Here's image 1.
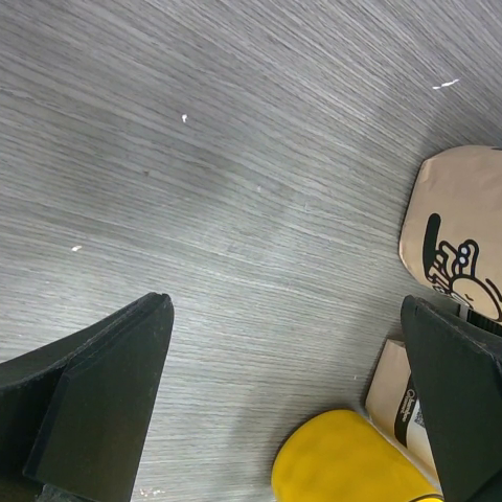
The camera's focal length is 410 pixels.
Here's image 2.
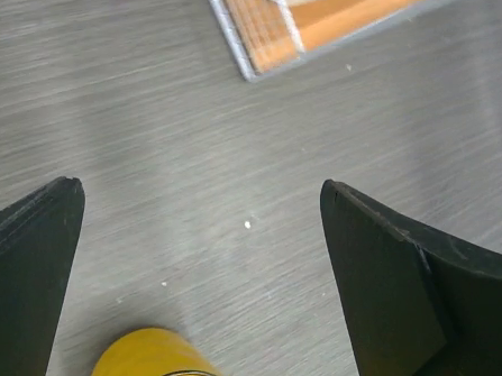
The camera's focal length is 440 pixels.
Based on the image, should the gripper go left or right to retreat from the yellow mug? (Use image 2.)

Right.

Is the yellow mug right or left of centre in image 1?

Right.

